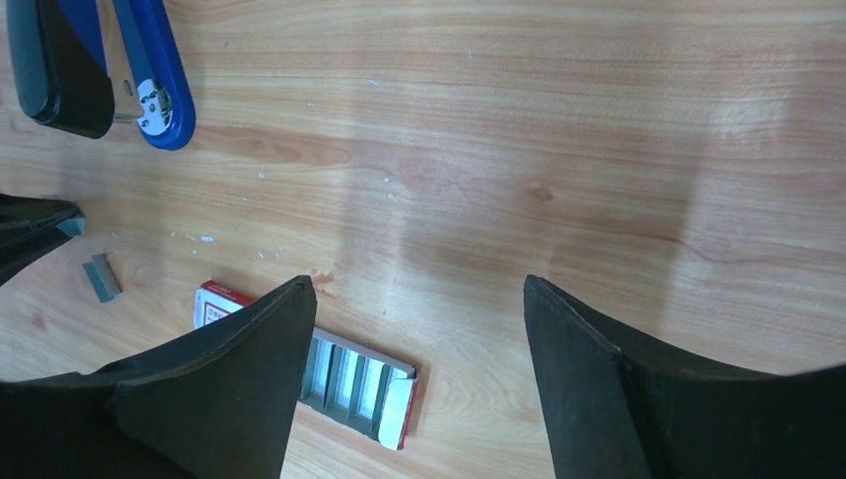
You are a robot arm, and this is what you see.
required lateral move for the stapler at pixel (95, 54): Left
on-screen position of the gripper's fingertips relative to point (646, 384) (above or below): Above
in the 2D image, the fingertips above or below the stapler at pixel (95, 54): Below
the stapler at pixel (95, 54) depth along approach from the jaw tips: 9.6 centimetres
